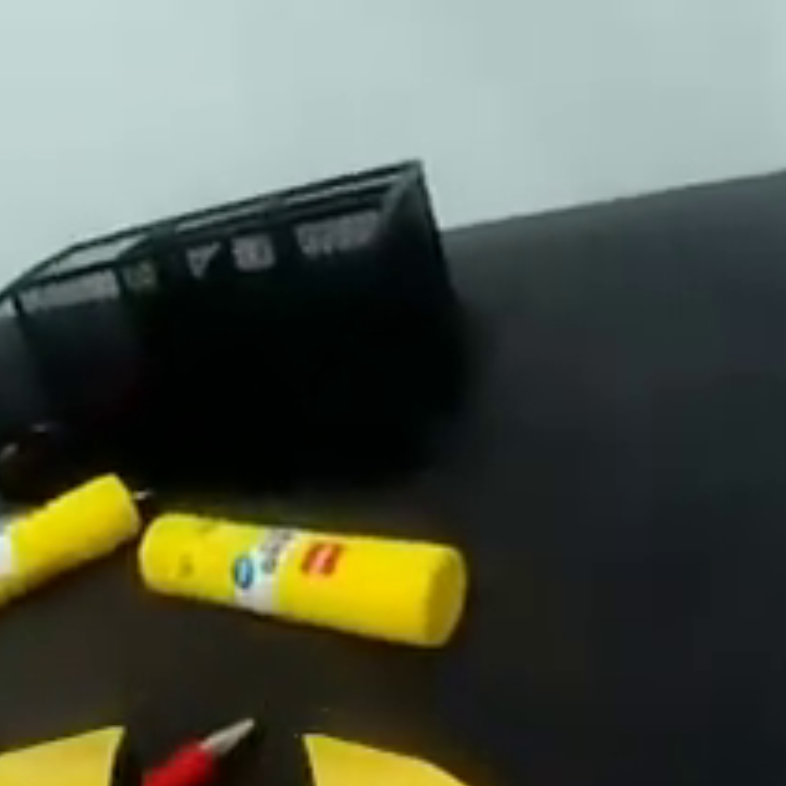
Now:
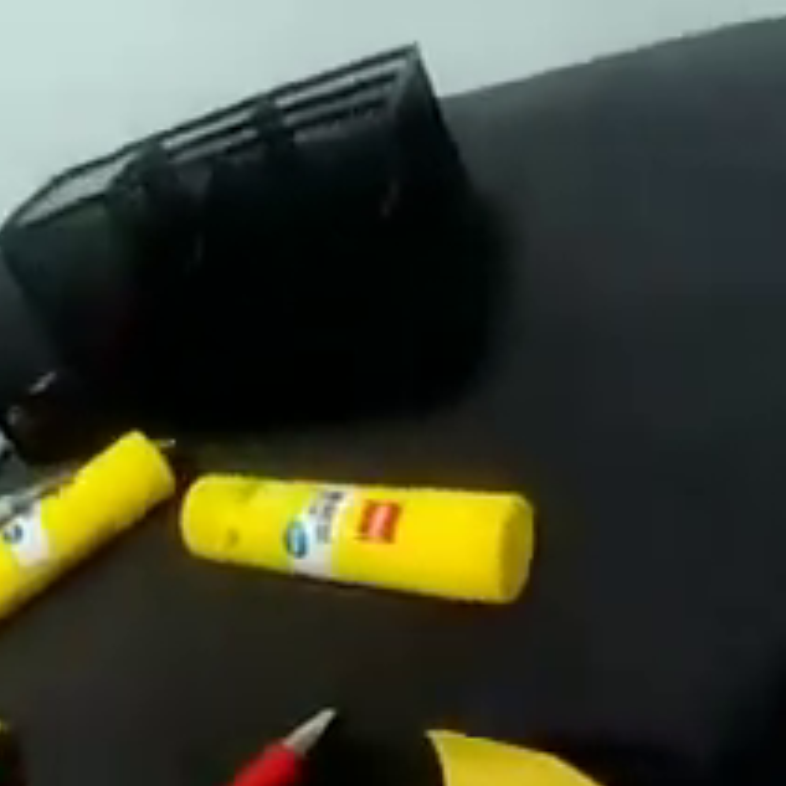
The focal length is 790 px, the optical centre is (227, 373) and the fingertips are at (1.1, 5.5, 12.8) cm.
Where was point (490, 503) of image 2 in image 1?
[425, 552]
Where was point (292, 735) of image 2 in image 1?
[208, 740]
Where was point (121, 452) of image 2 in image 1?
[94, 489]
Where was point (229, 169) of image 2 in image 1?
[231, 253]
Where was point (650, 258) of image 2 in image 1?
[615, 370]
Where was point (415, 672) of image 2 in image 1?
[340, 701]
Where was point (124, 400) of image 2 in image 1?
[108, 450]
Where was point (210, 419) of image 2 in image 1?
[188, 475]
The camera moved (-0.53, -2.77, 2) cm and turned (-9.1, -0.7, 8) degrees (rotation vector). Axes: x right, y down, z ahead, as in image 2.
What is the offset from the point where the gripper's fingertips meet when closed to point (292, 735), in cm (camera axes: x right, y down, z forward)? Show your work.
Same point in image 1: (208, 740)
Lens distortion: large, but it has little effect on this depth
Corrected for the turn = (208, 740) rotated by (9.1, 0.7, -8) degrees = (258, 596)
Shift in y = 596 − 735 = -139 px
Pixels from centre = 596 − 373 = 223 px
Depth = (focal length × move down − pixels from centre × move ahead) / shift = (790 × (-2.77) − 223 × 2) / (-139) = (-2188.3 − 446) / (-139) = -2634.3 / (-139) = 19.0 cm
Right of the camera ≈ 1.7 cm
Down from the camera ≈ 9.4 cm
Offset = (right, down, depth) − fingertips = (1.7, 9.4, 19.0) − (1.1, 5.5, 12.8) = (0.6, 3.9, 6.2) cm
Would the fingertips close on that exact spot? no
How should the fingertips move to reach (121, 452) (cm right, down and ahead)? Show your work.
Same point in image 1: (94, 489)
Lens distortion: small
Corrected for the turn = (94, 489) rotated by (9.1, 0.7, -8) degrees = (114, 379)
Shift in y = 379 − 452 = -73 px
Pixels from centre = 379 − 373 = 6 px
Depth = (focal length × move down − pixels from centre × move ahead) / shift = (790 × (-2.77) − 6 × 2) / (-73) = (-2188.3 − 12) / (-73) = -2200.3 / (-73) = 30.1 cm
Right of the camera = (x − centre x) × depth / focal length = (121 − 227) × 30.1 / 790 = -4.0 cm
Down from the camera = (y − centre y) × depth / focal length = (452 − 373) × 30.1 / 790 = 3.0 cm
Offset = (right, down, depth) − fingertips = (-4.0, 3.0, 30.1) − (1.1, 5.5, 12.8) = (-5.1, -2.5, 17.3) cm
Would the fingertips close on that exact spot? no
